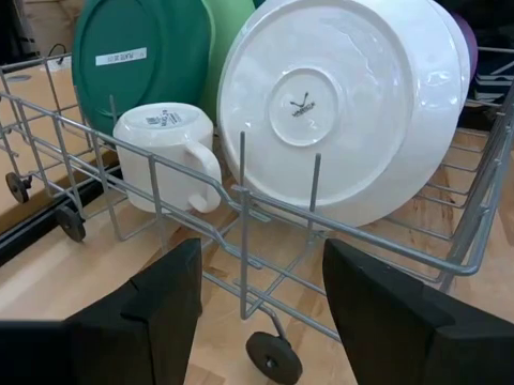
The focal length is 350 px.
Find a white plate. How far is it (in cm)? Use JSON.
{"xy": [342, 90], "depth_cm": 27.1}
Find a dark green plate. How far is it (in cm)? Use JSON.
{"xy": [141, 41], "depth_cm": 40.9}
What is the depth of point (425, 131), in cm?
24.5
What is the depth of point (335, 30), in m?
0.27
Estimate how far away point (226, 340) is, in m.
0.29
